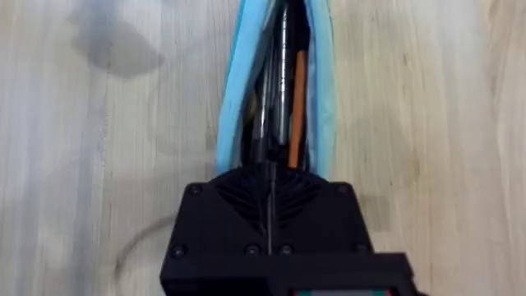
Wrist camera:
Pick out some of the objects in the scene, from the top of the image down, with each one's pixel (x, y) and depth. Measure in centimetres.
1. light blue pencil case: [256, 18]; 20.7 cm
2. orange pencil: [298, 105]; 24.3 cm

